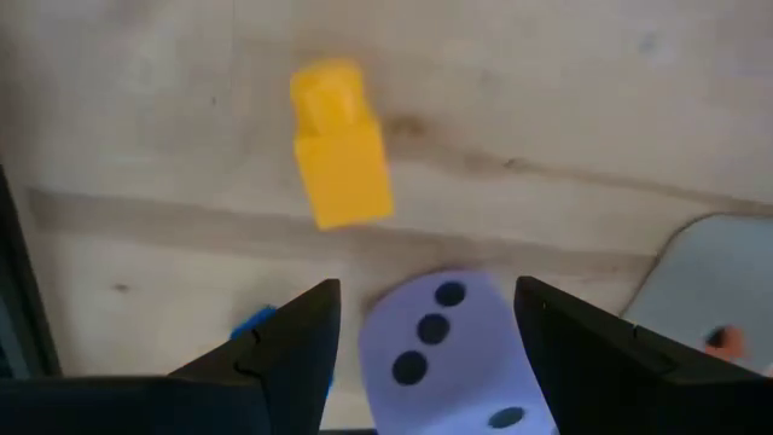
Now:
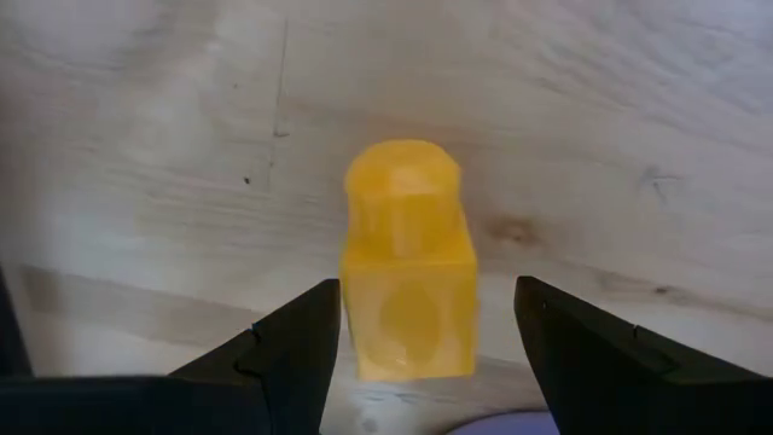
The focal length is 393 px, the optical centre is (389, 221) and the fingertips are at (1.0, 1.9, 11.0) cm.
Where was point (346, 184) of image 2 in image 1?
[290, 92]
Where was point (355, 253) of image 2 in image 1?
[303, 135]
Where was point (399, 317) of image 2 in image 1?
[336, 176]
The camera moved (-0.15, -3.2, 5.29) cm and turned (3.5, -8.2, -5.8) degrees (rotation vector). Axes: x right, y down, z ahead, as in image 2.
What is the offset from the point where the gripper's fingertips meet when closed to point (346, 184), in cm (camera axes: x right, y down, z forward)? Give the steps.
In image 1: (290, 92)
Lens distortion: small
Corrected for the turn = (290, 92) rotated by (-3.5, 8.2, 5.8) degrees = (361, 115)
Shift in y = 115 - 184 = -69 px
Pixels from centre = 115 - 221 = -106 px
Depth = (focal length × move down - pixels from centre × move ahead) / shift = (393 × (-3.2) - (-106) × 5.29) / (-69) = (-1257.6 - (-560.74)) / (-69) = -696.86 / (-69) = 10.1 cm
Right of the camera = (x - centre x) × depth / focal length = (346 - 389) × 10.1 / 393 = -1.1 cm
Down from the camera = (y - centre y) × depth / focal length = (184 - 221) × 10.1 / 393 = -1.0 cm
Offset = (right, down, depth) - fingertips = (-1.1, -1.0, 10.1) - (1.0, 1.9, 11.0) = (-2.1, -2.9, -0.9) cm
Between the fingers? no
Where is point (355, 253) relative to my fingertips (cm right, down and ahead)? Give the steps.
In image 1: (303, 135)
Lens distortion: small
Corrected for the turn = (303, 135) rotated by (-3.5, 8.2, 5.8) degrees = (369, 156)
Shift in y = 156 - 253 = -97 px
Pixels from centre = 156 - 221 = -65 px
Depth = (focal length × move down - pixels from centre × move ahead) / shift = (393 × (-3.2) - (-65) × 5.29) / (-97) = (-1257.6 - (-343.85)) / (-97) = -913.75 / (-97) = 9.4 cm
Right of the camera = (x - centre x) × depth / focal length = (355 - 389) × 9.4 / 393 = -0.8 cm
Down from the camera = (y - centre y) × depth / focal length = (253 - 221) × 9.4 / 393 = 0.8 cm
Offset = (right, down, depth) - fingertips = (-0.8, 0.8, 9.4) - (1.0, 1.9, 11.0) = (-1.8, -1.1, -1.6) cm
Between the fingers? maybe
